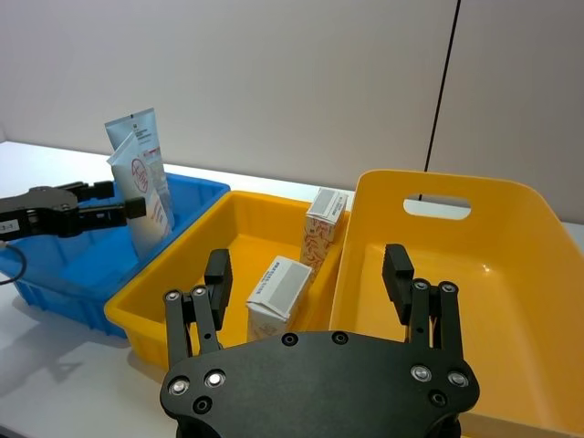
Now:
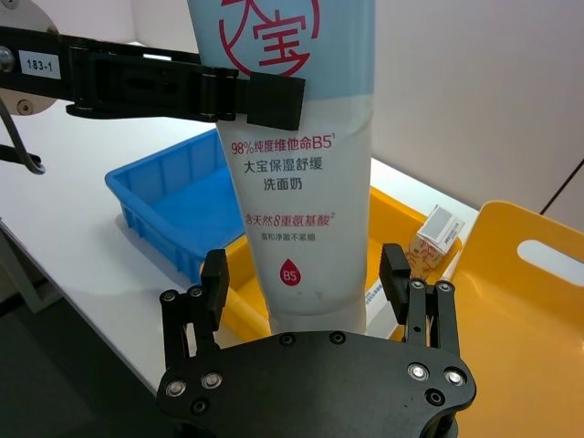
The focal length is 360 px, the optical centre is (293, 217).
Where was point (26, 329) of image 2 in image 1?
out of view
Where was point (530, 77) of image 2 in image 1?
[363, 69]
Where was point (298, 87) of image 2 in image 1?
moved
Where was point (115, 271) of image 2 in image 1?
[18, 352]
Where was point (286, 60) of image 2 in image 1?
moved
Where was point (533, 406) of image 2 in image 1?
hidden
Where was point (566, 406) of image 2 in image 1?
[478, 320]
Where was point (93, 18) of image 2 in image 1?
out of view
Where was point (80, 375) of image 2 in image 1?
out of view
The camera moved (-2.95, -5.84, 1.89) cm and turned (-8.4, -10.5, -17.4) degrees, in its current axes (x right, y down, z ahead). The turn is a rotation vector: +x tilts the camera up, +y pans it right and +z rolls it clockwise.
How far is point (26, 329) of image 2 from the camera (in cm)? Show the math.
Same point in image 1: out of view, so can't triangulate
Estimated depth: about 96.0 cm
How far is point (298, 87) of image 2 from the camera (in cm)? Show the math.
Same point in image 1: it moved, so can't triangulate
Estimated depth: about 11.1 cm
